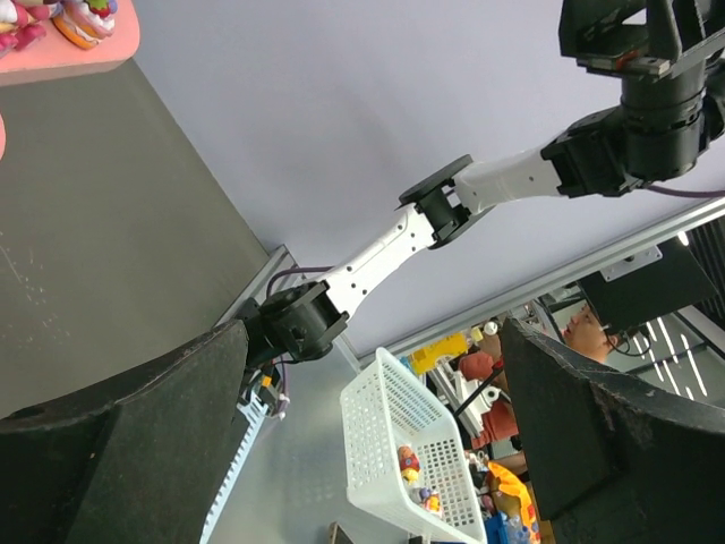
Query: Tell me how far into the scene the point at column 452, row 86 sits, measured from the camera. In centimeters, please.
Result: 70.0 centimeters
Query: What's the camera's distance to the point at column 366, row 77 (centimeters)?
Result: 70.5 centimeters
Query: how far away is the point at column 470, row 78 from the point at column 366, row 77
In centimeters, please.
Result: 16.5 centimeters
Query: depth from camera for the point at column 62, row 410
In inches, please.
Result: 2.9 inches
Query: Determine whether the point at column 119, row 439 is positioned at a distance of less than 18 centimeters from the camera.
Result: yes
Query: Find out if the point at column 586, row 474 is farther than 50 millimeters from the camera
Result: yes
